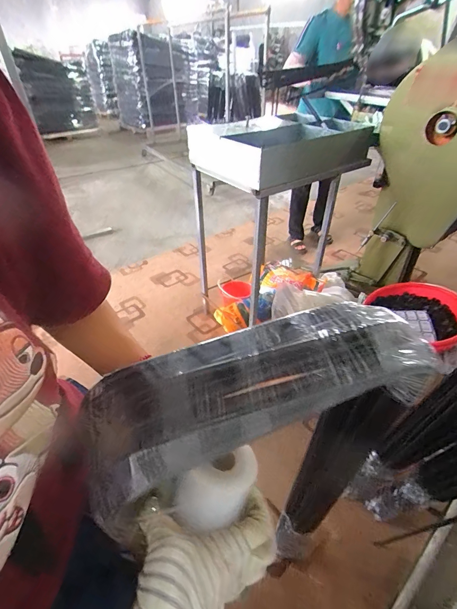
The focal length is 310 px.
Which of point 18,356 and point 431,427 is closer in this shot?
point 18,356

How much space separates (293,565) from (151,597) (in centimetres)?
88.6

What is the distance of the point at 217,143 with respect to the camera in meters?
1.017

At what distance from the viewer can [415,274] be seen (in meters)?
2.021

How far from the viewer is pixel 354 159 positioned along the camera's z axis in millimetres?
1159

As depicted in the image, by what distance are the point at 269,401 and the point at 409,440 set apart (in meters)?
0.678

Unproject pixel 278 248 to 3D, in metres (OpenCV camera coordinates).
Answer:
(0.373, -0.420, 2.323)

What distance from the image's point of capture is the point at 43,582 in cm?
30.8

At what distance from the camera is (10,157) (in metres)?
0.208

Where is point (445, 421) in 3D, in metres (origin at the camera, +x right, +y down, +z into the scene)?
(0.453, 0.246, 0.654)

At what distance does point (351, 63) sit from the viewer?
1.290 meters

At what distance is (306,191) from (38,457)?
6.776 ft

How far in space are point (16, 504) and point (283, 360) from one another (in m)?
0.227

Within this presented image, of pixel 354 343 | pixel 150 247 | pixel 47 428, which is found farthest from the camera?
pixel 150 247

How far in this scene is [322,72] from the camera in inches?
62.55

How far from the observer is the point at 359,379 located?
276 mm

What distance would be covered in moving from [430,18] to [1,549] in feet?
5.323

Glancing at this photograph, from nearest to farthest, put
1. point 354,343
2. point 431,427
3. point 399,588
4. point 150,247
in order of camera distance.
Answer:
point 354,343 → point 431,427 → point 399,588 → point 150,247

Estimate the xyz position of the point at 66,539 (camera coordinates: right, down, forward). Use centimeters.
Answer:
(-17.4, 25.3, 33.6)

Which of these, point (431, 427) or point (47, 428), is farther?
point (431, 427)

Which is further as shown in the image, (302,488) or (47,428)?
(302,488)

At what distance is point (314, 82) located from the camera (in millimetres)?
1539

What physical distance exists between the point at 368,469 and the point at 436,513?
27.5 cm
